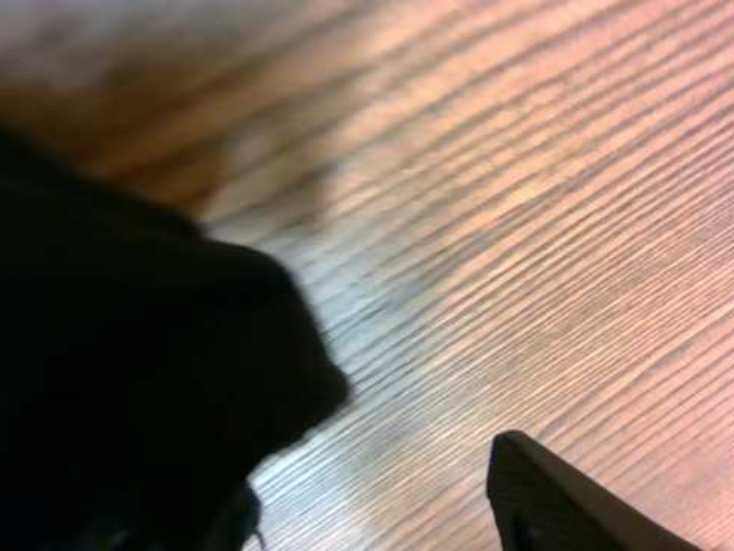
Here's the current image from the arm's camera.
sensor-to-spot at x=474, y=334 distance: 161 millimeters.
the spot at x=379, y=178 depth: 126 millimeters.
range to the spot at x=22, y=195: 97 millimeters.
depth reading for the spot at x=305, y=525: 169 millimeters.
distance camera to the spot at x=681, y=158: 163 millimeters.
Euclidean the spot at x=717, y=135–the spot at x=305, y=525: 187 millimeters.
